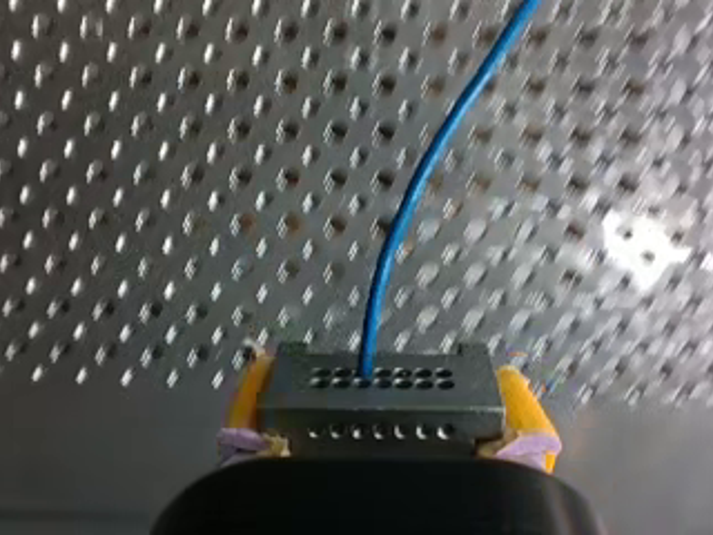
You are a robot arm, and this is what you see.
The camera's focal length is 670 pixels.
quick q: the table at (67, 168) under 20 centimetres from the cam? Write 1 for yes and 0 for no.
0

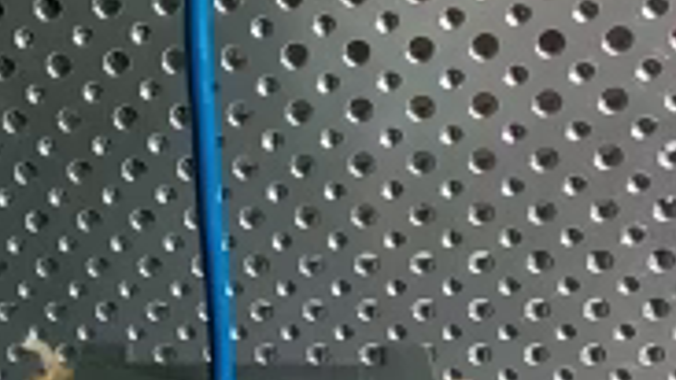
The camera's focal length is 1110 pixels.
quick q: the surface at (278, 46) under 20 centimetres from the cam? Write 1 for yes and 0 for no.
0

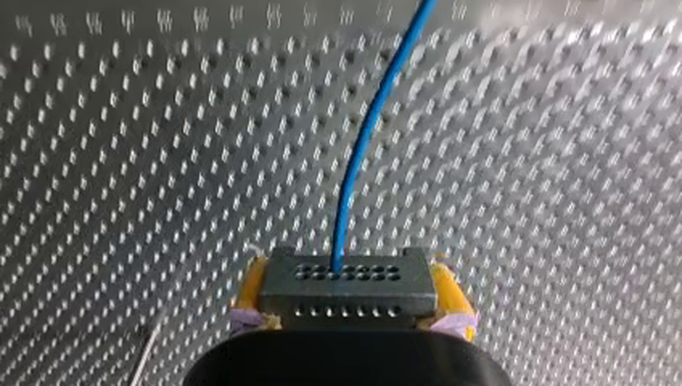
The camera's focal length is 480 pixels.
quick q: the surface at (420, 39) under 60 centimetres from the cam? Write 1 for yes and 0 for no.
1

